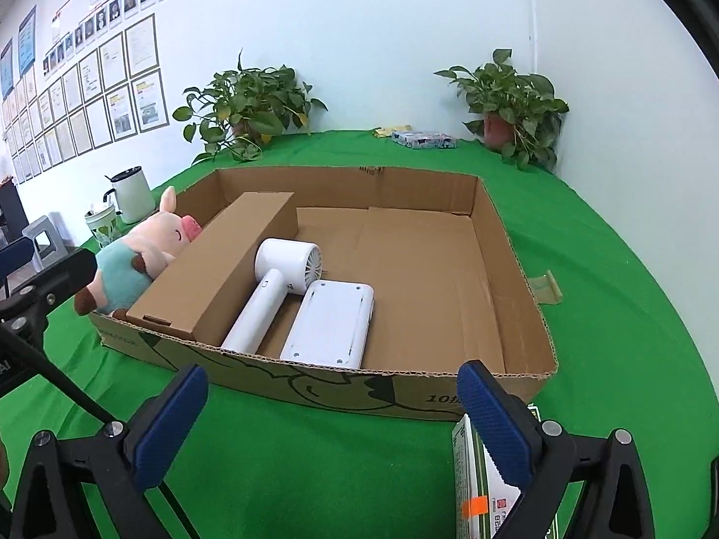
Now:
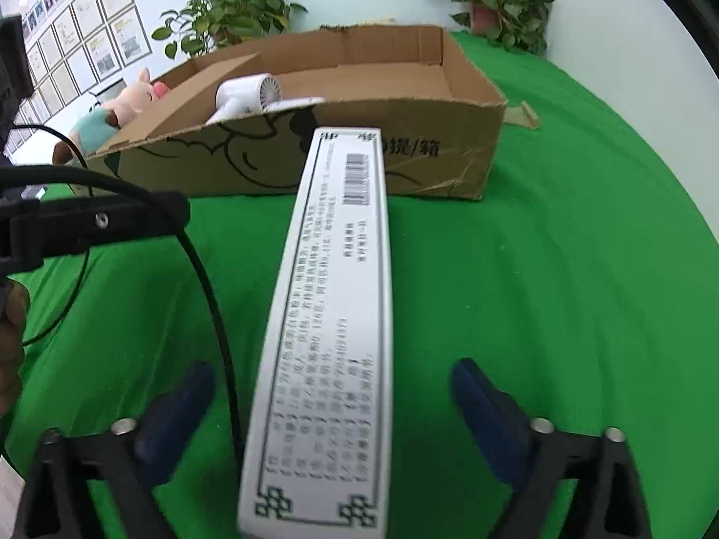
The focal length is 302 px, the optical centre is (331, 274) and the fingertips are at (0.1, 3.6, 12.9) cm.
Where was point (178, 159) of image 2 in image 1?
[230, 368]
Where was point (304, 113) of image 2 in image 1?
[383, 379]
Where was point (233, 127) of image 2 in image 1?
[304, 371]
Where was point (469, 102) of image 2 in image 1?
[527, 376]
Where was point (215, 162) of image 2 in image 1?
[274, 382]
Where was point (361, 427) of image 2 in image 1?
out of view
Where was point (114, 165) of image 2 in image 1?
[150, 341]
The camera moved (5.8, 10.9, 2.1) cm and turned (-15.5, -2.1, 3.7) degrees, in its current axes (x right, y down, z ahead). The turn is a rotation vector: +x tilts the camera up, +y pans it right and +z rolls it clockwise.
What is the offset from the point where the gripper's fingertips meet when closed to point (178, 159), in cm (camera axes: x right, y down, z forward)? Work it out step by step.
Match in image 1: (230, 368)
Lens distortion: too large to triangulate
Estimated depth ≈ 20.9 cm
Right of the camera ≈ -12.4 cm
Down from the camera ≈ -9.3 cm
From the fingertips = (right, down, depth) − fingertips = (-12.4, -9.3, 20.9) − (0.1, 3.6, 12.9) = (-12.5, -12.9, 8.0) cm
Between the fingers? no
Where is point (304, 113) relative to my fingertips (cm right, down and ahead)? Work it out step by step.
Match in image 1: (383, 379)
Lens distortion: too large to triangulate
Estimated depth ≈ 16.4 cm
Right of the camera ≈ -1.6 cm
Down from the camera ≈ -9.8 cm
From the fingertips = (right, down, depth) − fingertips = (-1.6, -9.8, 16.4) − (0.1, 3.6, 12.9) = (-1.7, -13.4, 3.5) cm
Between the fingers? no
